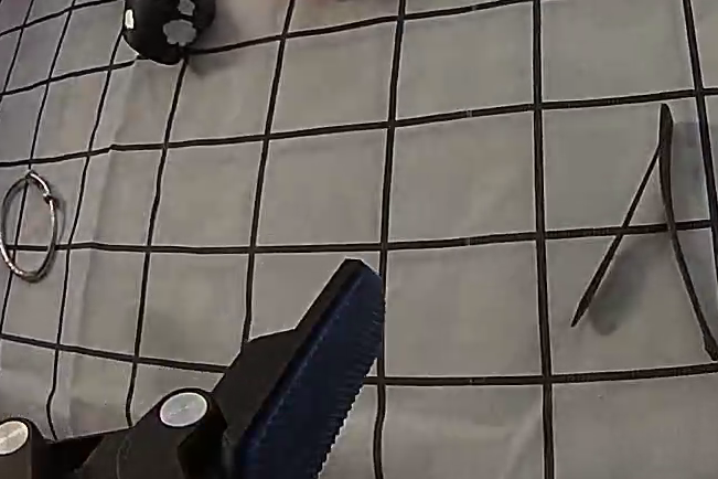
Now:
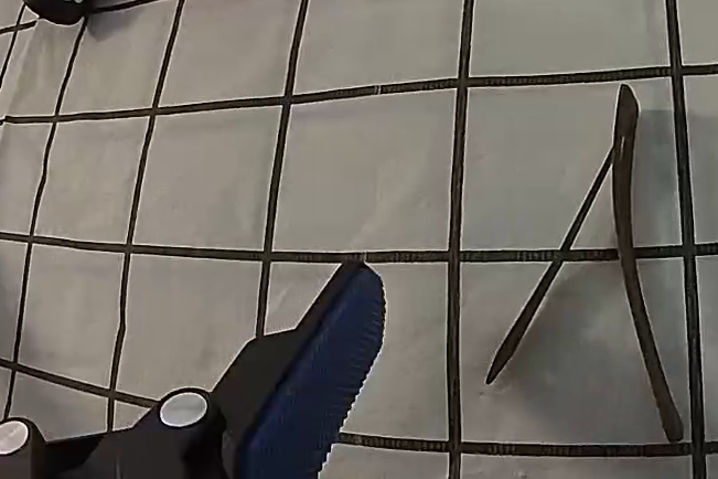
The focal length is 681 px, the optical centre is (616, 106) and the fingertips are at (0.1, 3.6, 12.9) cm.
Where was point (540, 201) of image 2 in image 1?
[602, 193]
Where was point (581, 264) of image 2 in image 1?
[637, 236]
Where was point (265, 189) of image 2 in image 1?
[378, 194]
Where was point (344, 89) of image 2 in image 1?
[439, 114]
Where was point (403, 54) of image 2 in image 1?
[485, 86]
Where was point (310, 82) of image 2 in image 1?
[409, 109]
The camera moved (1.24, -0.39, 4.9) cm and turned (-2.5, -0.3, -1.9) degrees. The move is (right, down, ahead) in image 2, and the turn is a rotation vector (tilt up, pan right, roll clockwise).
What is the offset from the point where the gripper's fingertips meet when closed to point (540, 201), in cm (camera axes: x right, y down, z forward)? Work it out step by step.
In image 1: (602, 193)
Lens distortion: small
With the camera's turn undone = (602, 193) rotated by (2.5, 0.3, 1.9) degrees = (603, 162)
Shift in x = 603 - 540 = 63 px
Pixels from centre = 603 - 616 = -13 px
Depth = (focal length × move right - pixels from centre × move ahead) / shift = (681 × 1.24 - (-13) × 4.9) / 63 = (844.44 - (-63.7)) / 63 = 908.14 / 63 = 14.4 cm
Right of the camera = (x - centre x) × depth / focal length = (540 - 616) × 14.4 / 681 = -1.6 cm
Down from the camera = (y - centre y) × depth / focal length = (201 - 106) × 14.4 / 681 = 2.0 cm
From the fingertips = (right, down, depth) - fingertips = (-1.6, 2.0, 14.4) - (0.1, 3.6, 12.9) = (-1.7, -1.6, 1.5) cm
Between the fingers? no
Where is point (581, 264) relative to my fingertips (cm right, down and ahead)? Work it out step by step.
In image 1: (637, 236)
Lens distortion: small
With the camera's turn undone = (637, 236) rotated by (2.5, 0.3, 1.9) degrees = (637, 206)
Shift in y = 206 - 264 = -58 px
Pixels from centre = 206 - 106 = 100 px
Depth = (focal length × move down - pixels from centre × move ahead) / shift = (681 × (-0.39) - 100 × 4.9) / (-58) = (-265.59 - 490) / (-58) = -755.59 / (-58) = 13.0 cm
Right of the camera = (x - centre x) × depth / focal length = (581 - 616) × 13.0 / 681 = -0.7 cm
Down from the camera = (y - centre y) × depth / focal length = (264 - 106) × 13.0 / 681 = 3.0 cm
From the fingertips = (right, down, depth) - fingertips = (-0.7, 3.0, 13.0) - (0.1, 3.6, 12.9) = (-0.8, -0.6, 0.1) cm
Between the fingers? yes
